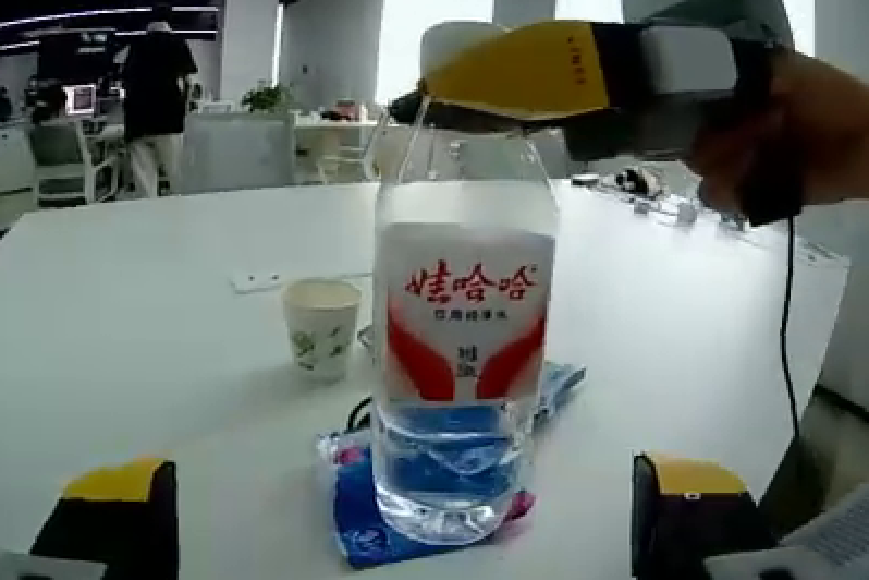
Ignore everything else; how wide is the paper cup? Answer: 2.3 in.
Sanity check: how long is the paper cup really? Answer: 3.7 in.
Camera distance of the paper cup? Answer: 15.7 in.
